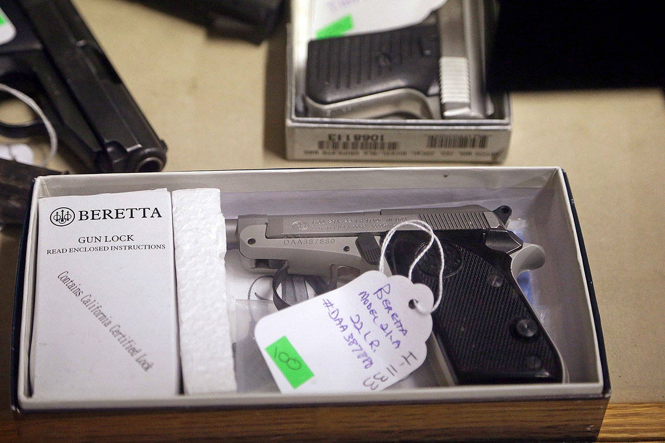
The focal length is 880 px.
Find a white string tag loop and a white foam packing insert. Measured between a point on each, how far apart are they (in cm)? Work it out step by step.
White string tag loop: pixel (417, 258), depth ~ 34.1 cm
White foam packing insert: pixel (201, 292), depth ~ 33.0 cm
Offset in the image plane ~ 8.3 cm
Depth offset = 34.1 - 33.0 = 1.1 cm
Distance = sqrt(offset in the image plane**2 + depth offset**2) = sqrt(8.3**2 + 1.1**2) = 8.4 cm
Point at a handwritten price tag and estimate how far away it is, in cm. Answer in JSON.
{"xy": [349, 337], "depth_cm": 32.9}
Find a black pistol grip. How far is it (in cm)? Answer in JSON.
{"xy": [481, 313], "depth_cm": 33.7}
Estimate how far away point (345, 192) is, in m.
0.37
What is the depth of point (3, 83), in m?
0.42
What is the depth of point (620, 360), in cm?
36.9
